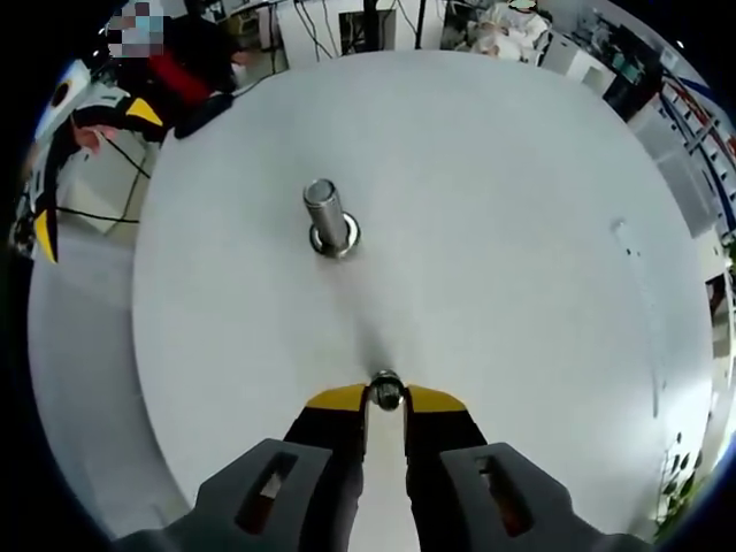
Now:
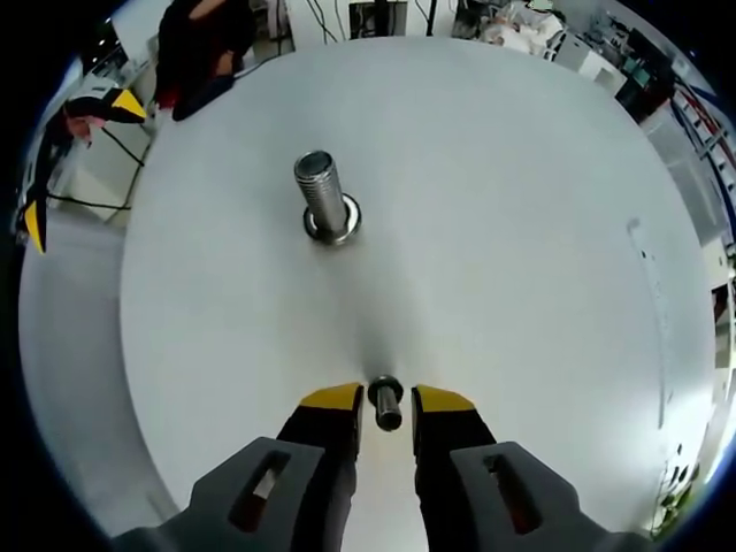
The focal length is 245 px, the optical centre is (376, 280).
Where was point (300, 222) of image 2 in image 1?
[306, 237]
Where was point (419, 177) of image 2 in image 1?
[412, 192]
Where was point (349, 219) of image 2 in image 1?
[349, 234]
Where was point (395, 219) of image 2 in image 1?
[390, 232]
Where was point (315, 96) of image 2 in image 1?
[313, 114]
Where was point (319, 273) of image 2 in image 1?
[323, 283]
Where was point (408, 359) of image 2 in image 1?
[407, 358]
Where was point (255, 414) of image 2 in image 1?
[267, 414]
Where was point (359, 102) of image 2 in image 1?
[354, 120]
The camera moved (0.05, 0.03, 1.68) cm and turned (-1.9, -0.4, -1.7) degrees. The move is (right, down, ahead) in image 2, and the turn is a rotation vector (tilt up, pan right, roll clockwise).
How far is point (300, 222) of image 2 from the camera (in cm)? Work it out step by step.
Same point in image 1: (306, 237)
Lens distortion: small
Corrected for the turn = (306, 237) rotated by (1.9, 0.4, 1.7) degrees = (309, 227)
Disparity in x = 309 - 300 = 9 px, too small to triangulate
Depth by eye ~ 16.2 cm
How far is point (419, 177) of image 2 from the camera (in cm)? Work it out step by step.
Same point in image 1: (412, 192)
Lens distortion: too large to triangulate
Depth by eye ~ 17.1 cm
